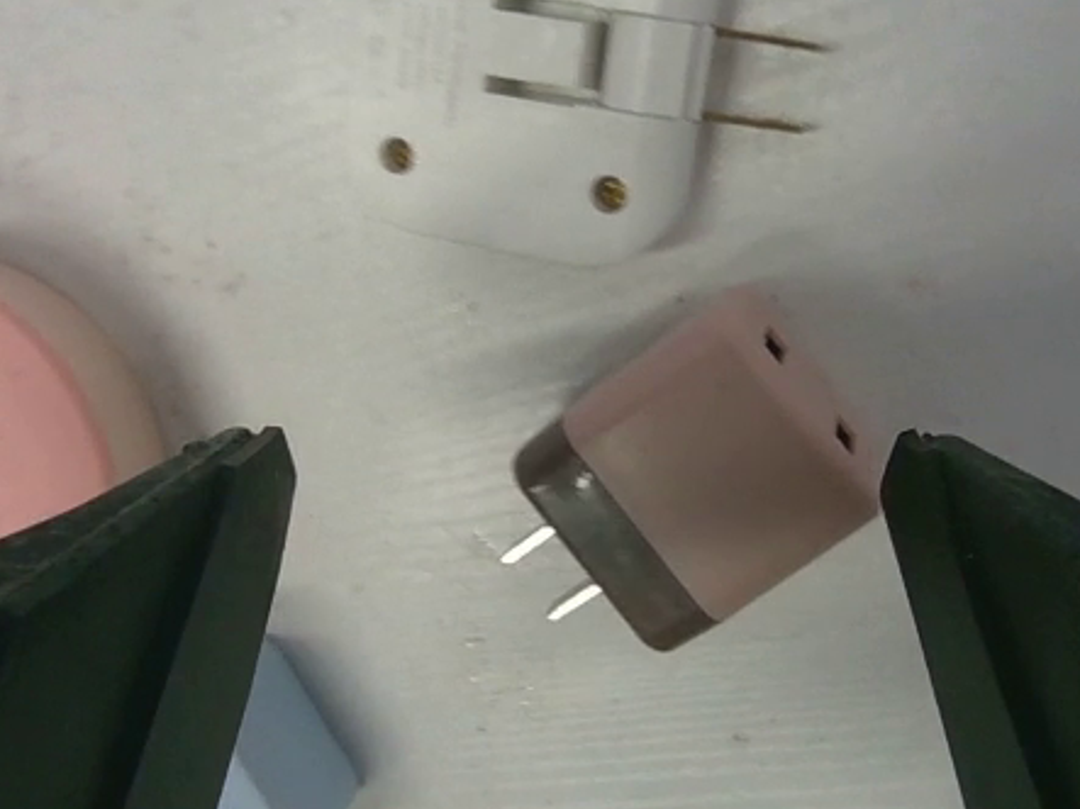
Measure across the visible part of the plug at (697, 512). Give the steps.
Physical span ~ 4.0 cm
Edge pixels: (602, 379), (756, 595)
Span in pixels = sqrt((756 - 602)**2 + (595 - 379)**2) = 265 px
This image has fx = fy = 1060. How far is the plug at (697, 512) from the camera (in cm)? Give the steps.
Depth = focal length * physical span / span in pixels = 1060 * 4.0 / 265 = 16.0 cm
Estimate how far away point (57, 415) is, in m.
0.187
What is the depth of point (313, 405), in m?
0.206
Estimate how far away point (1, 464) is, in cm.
19.1
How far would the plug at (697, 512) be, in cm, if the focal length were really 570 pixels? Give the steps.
Depth = focal length * physical span / span in pixels = 570 * 4.0 / 265 = 8.6 cm
